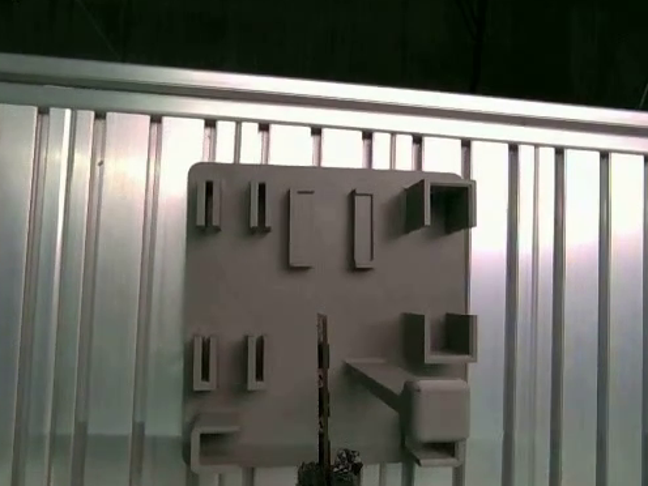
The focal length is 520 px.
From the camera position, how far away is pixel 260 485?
0.361 m

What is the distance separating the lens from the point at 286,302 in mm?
372

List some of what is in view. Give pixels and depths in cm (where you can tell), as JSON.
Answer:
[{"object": "tray", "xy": [269, 289], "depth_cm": 37.1}, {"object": "ram", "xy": [323, 382]}]

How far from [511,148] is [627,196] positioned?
0.105 metres

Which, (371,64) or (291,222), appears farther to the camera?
(371,64)

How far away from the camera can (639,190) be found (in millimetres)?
437

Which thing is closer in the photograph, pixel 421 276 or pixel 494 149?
pixel 421 276

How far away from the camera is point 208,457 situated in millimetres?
329

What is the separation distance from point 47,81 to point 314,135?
19.9 cm

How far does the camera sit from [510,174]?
420 mm

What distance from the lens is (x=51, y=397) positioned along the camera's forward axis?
343 millimetres

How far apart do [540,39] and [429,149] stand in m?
1.153

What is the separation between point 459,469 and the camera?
38.9cm

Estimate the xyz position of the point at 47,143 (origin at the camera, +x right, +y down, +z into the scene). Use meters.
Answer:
(-0.197, -0.071, 0.359)

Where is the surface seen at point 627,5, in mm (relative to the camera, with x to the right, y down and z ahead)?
(795, -621, 1423)

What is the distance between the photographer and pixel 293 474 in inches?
14.41

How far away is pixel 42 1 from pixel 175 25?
0.302 m

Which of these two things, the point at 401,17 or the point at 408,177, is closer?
the point at 408,177
